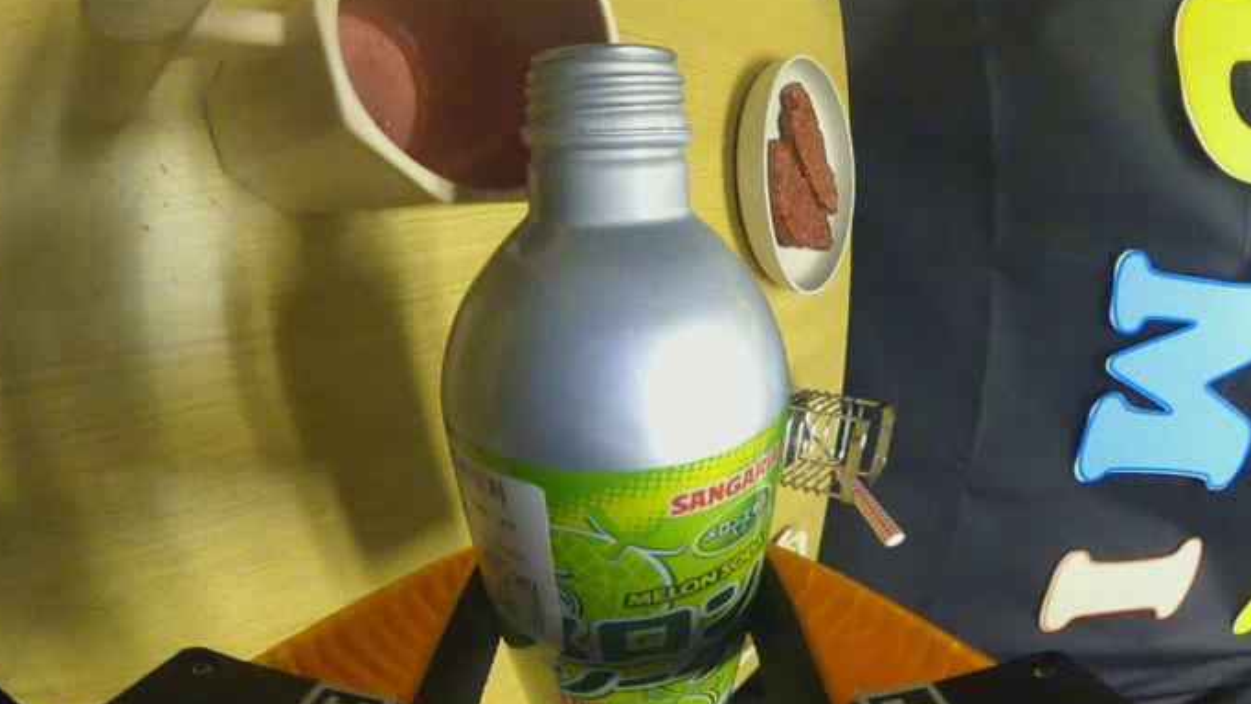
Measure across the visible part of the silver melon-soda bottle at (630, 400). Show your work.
Real size ≈ 5.6 cm
Endpoints: (443, 400), (787, 400)
Apparent size = 787 - 443 = 344 px
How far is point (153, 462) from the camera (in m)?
0.167
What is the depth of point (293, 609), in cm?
20.9
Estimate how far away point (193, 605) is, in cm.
17.3
